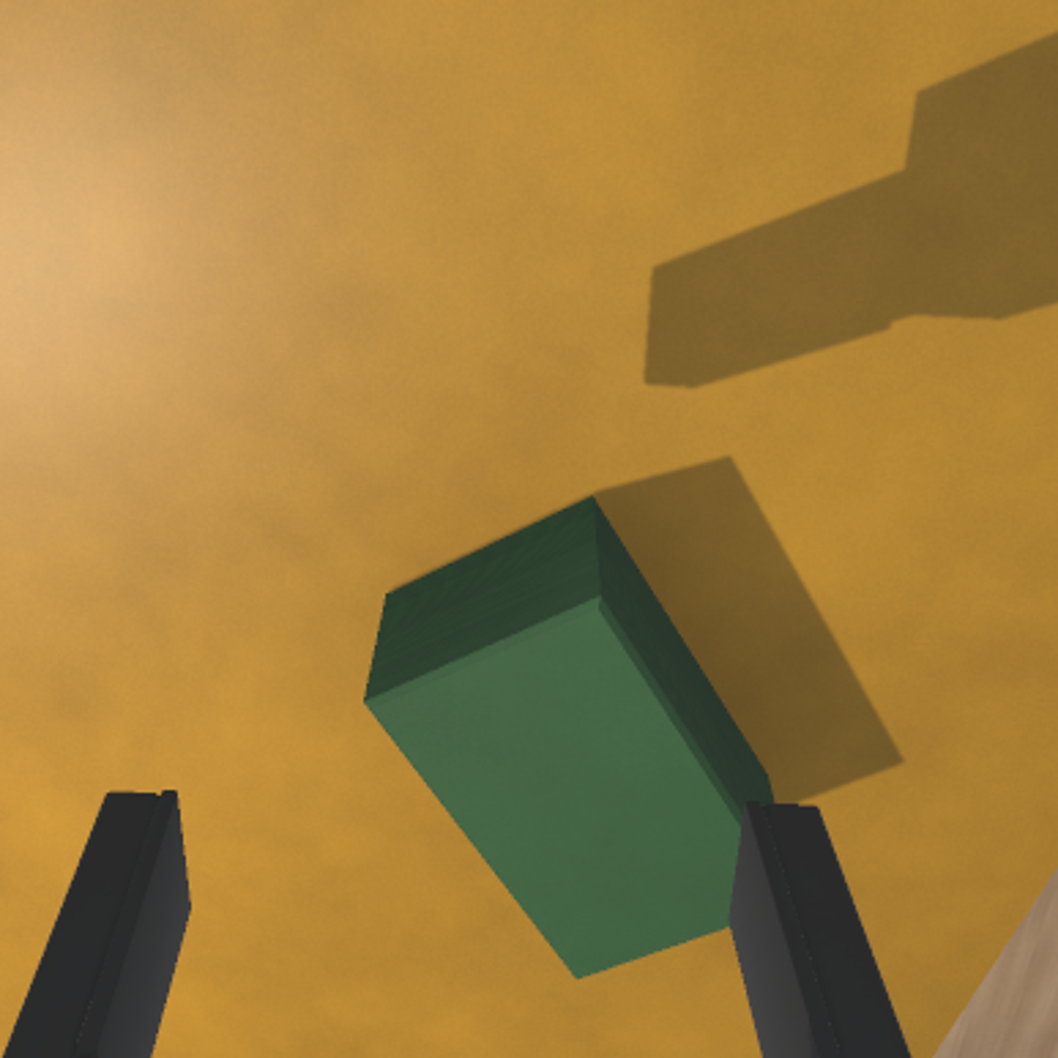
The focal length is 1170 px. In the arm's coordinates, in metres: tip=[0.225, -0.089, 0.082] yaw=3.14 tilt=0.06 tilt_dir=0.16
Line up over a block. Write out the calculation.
Block: pixel (570, 736)
Where the gripper would land: (490, 469)
Error right in the picture ≈ 0.018 m
Error up in the picture ≈ -0.038 m
Picture right, in the arm's axes = (cos(yaw), sin(yaw)) = (cos(3.14), sin(3.14)) = (-1.000, 0.002)
Picture up, in the arm's axes = (-sin(yaw), cos(yaw)) = (-0.002, -1.000)
Move = error right × picture right + error up × picture up = 0.018 × (-1.000, 0.002) + (-0.038) × (-0.002, -1.000) = (-0.018, 0.038) m
New position = tip + move = (0.225, -0.089) + (-0.018, 0.038) = (0.207, -0.051) m
Distance to move = √((-0.018)² + 0.038²) = 0.042 m
Lined up before the move (within 0.02 m)? 0.042 ≥ 0.02, so no
